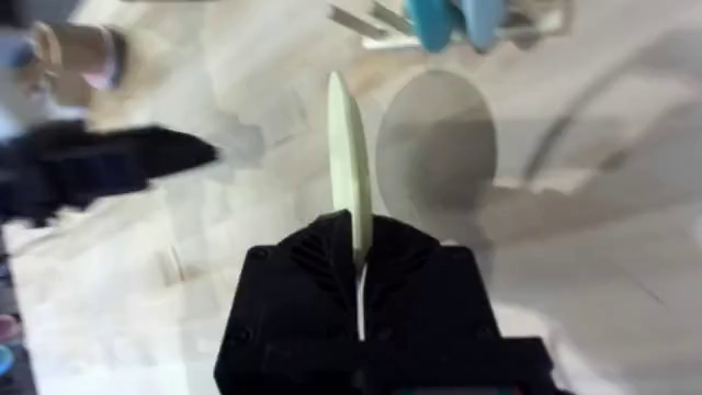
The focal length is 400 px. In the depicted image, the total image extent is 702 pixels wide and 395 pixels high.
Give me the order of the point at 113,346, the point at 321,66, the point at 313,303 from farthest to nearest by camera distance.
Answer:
the point at 113,346, the point at 321,66, the point at 313,303

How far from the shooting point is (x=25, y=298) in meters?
0.765

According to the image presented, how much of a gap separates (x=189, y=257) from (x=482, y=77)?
0.366 metres

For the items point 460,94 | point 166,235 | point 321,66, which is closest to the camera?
point 460,94

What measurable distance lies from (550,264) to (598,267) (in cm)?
2.5

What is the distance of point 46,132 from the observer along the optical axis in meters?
0.286

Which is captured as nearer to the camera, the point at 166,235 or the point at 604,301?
the point at 604,301

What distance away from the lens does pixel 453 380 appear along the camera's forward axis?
99mm

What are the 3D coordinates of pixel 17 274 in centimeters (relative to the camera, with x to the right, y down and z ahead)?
(-66.1, 16.2, 78.2)

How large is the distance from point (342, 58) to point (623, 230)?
0.221 metres

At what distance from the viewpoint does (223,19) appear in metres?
0.388

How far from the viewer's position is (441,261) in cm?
15.0

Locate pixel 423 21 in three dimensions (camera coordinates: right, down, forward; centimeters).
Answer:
(3.0, -7.5, 17.7)

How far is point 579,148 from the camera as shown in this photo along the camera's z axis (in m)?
0.227

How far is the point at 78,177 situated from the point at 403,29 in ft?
0.807

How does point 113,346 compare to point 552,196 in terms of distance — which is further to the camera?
point 113,346

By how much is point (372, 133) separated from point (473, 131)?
7.7cm

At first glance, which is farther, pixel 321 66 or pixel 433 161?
pixel 321 66

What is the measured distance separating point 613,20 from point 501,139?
0.273 feet

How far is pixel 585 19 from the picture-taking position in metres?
0.219

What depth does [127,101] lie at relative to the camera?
0.502 metres

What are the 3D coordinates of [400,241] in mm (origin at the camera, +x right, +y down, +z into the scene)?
(18, 20, 163)

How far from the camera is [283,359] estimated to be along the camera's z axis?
10.4 centimetres
